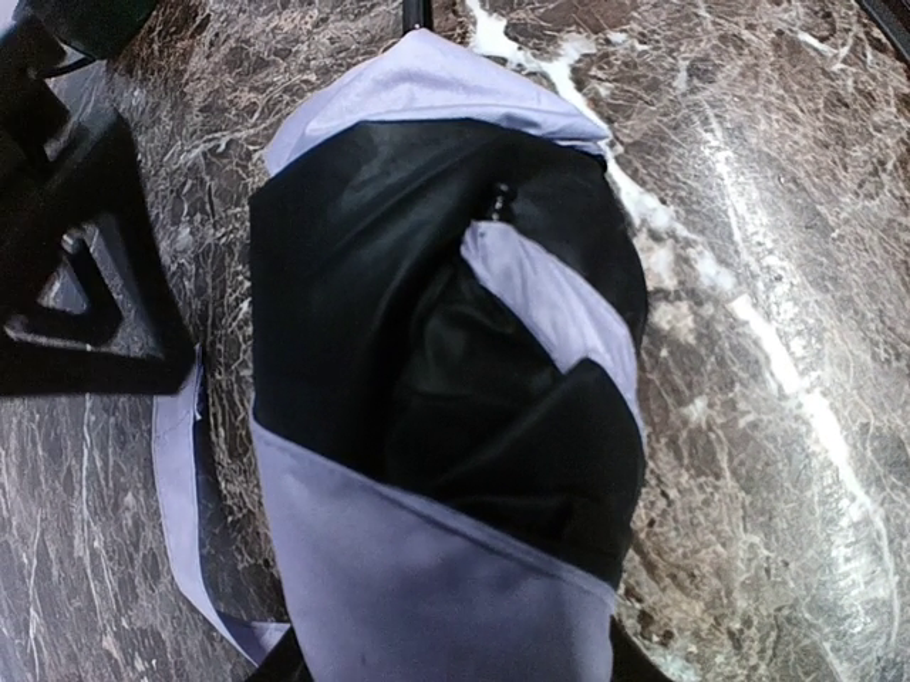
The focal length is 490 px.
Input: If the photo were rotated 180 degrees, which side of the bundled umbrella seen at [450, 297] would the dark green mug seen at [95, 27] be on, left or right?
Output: right
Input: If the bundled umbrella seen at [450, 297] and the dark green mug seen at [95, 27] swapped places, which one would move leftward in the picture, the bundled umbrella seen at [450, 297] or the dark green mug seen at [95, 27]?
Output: the bundled umbrella
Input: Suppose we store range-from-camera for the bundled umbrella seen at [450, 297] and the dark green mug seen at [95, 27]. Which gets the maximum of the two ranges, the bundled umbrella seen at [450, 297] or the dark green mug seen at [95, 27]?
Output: the dark green mug
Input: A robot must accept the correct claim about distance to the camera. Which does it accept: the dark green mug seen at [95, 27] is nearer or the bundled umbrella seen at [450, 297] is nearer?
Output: the bundled umbrella is nearer
